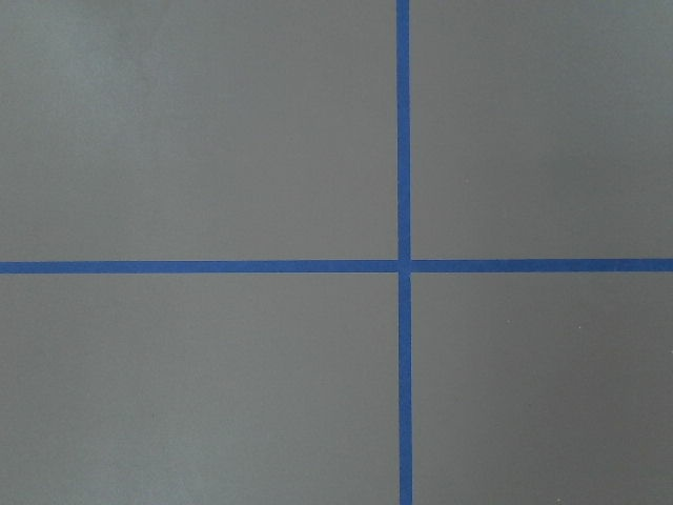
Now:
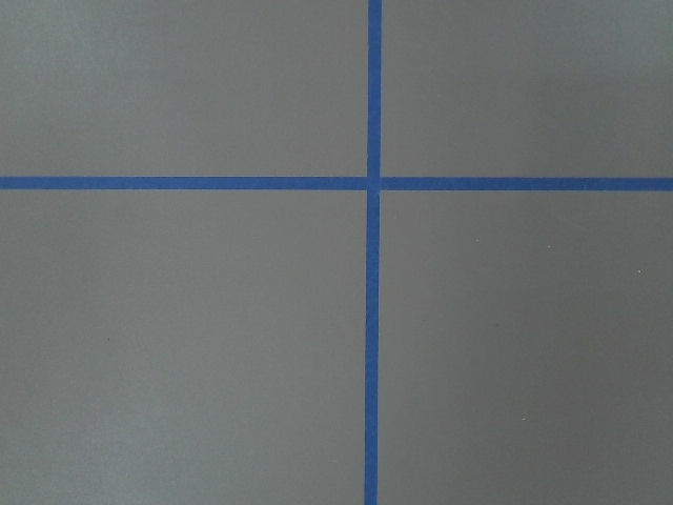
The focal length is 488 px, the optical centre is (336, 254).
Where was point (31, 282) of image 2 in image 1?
[80, 361]
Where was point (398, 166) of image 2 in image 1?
[428, 249]
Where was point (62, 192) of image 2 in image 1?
[109, 276]
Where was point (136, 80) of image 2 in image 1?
[178, 171]
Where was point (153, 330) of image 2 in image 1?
[194, 408]
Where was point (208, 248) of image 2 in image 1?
[246, 329]
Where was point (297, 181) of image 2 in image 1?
[330, 264]
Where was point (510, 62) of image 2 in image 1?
[536, 148]
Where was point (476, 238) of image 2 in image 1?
[507, 319]
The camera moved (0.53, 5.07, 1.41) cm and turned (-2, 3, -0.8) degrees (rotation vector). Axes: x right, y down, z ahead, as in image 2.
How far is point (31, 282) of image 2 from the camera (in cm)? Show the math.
Same point in image 1: (80, 361)
Lens distortion: small
Without the rotation = (80, 361) rotated by (2, -3, 0.8) degrees = (47, 342)
Shift in y = 342 - 282 = 60 px
Pixels from centre = 342 - 254 = 88 px
Depth = (focal length · move down - pixels from centre · move ahead) / shift = (488 · 5.07 - 88 · 1.41) / 60 = (2474.16 - 124.08) / 60 = 2350.08 / 60 = 39.2 cm
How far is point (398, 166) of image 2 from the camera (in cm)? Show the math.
Same point in image 1: (428, 249)
Lens distortion: small
Without the rotation = (428, 249) rotated by (2, -3, 0.8) degrees = (402, 233)
Shift in y = 233 - 166 = 67 px
Pixels from centre = 233 - 254 = -21 px
Depth = (focal length · move down - pixels from centre · move ahead) / shift = (488 · 5.07 - (-21) · 1.41) / 67 = (2474.16 - (-29.61)) / 67 = 2503.77 / 67 = 37.4 cm
